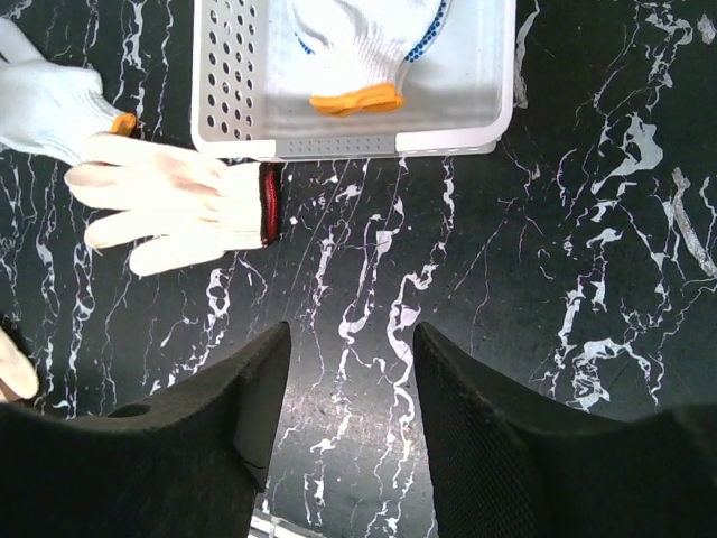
dist the surface at (614, 401) to the surface at (408, 216): 196 millimeters
dist the surface at (388, 409) to the surface at (336, 495): 89 millimeters
dist the surface at (557, 63) to the surface at (391, 303): 210 millimeters
the surface at (336, 495) depth from viewpoint: 364 millimeters
the surface at (391, 303) depth estimate: 347 millimeters
the surface at (388, 409) camera depth: 349 millimeters
